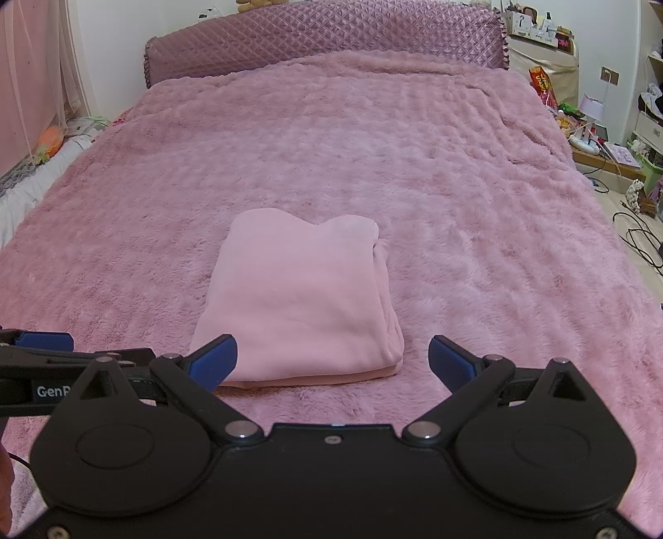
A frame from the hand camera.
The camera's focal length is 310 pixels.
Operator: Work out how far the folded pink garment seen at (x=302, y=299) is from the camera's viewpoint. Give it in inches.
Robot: approx. 13.4 in
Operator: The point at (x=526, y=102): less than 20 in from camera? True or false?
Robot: false
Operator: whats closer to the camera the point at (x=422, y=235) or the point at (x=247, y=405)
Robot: the point at (x=247, y=405)
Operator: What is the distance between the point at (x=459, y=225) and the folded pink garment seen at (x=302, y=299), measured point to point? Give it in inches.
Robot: approx. 13.5 in
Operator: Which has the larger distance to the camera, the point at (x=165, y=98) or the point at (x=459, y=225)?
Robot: the point at (x=165, y=98)
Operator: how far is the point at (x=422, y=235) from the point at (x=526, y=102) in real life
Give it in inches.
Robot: approx. 35.3 in
